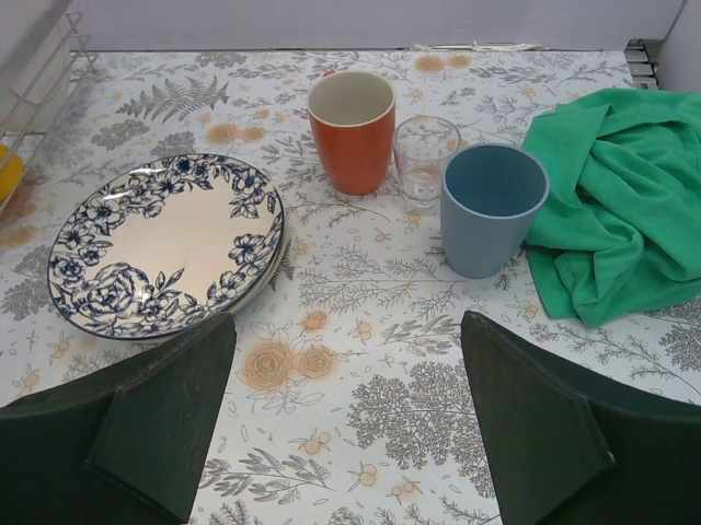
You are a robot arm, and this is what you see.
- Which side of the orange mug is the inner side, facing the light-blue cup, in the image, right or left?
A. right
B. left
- A
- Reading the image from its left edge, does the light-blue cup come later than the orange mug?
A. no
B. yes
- B
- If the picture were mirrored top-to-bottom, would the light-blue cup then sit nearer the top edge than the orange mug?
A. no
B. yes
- B
